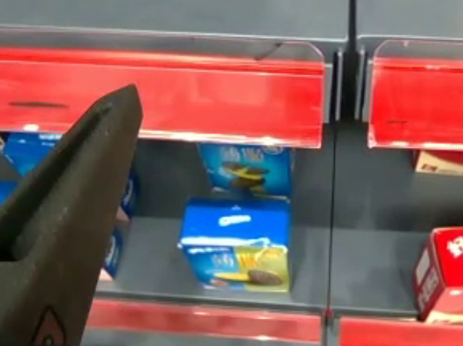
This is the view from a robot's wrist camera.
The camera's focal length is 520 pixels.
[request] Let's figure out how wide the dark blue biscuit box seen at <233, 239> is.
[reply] About 9.9 cm
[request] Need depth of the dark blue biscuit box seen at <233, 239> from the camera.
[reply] About 47.1 cm
